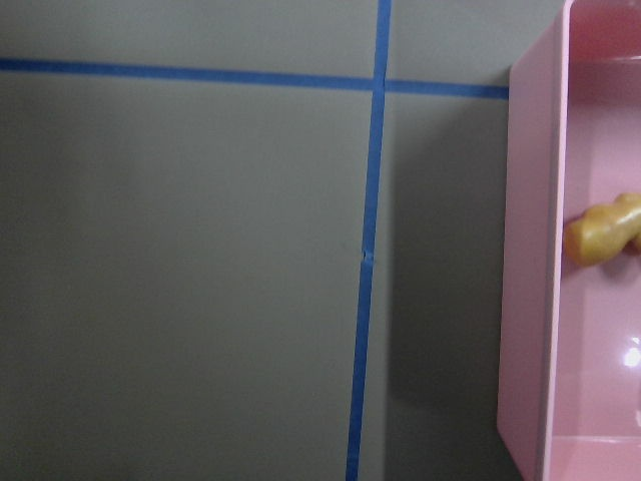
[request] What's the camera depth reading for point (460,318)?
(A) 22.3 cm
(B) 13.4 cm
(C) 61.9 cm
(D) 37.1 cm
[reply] D
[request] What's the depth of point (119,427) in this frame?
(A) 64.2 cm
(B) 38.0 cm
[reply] B
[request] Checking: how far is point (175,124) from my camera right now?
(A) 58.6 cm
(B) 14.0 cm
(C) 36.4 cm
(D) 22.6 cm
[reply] C
